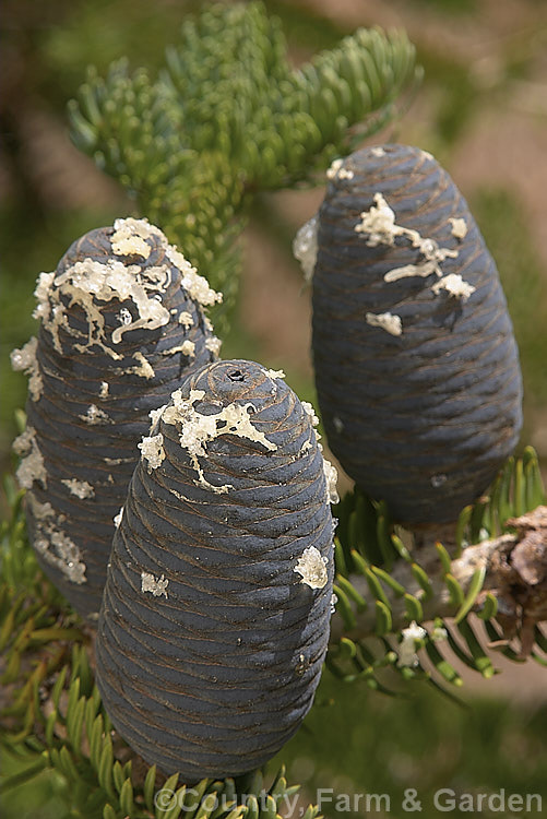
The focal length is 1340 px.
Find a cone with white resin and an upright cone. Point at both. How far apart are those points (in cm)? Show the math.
Cone with white resin: at (221, 577), depth ≈ 24.8 cm
Upright cone: at (100, 389), depth ≈ 27.4 cm
Difference in the image plane ≈ 4.3 cm
Depth difference = 27.4 − 24.8 = 2.6 cm
Distance = √(difference in the image plane² + depth difference²) = √(4.3² + 2.6²) = 5.0 cm
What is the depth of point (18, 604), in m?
0.34
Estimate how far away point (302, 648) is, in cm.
26.1
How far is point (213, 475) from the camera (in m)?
0.24
